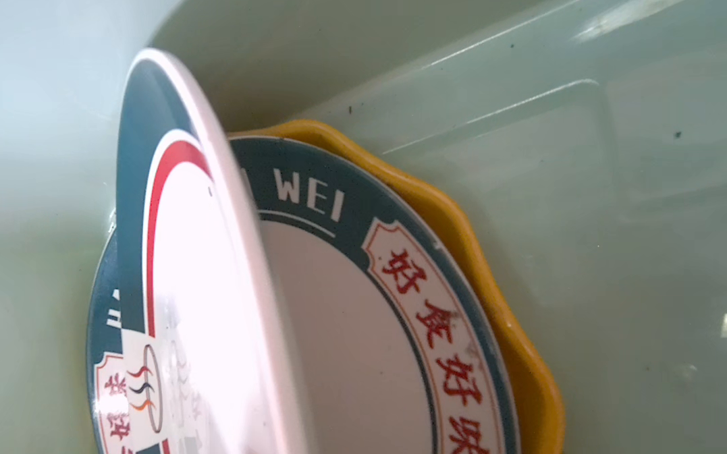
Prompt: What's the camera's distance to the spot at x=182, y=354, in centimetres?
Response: 13.3 centimetres

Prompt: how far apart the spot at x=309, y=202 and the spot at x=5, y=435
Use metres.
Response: 0.164 metres

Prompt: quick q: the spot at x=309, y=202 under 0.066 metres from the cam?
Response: no

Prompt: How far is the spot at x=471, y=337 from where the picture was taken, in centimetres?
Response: 12.4 centimetres

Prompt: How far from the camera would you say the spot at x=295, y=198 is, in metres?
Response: 0.134 metres

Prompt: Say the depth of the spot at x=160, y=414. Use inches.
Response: 5.8 inches

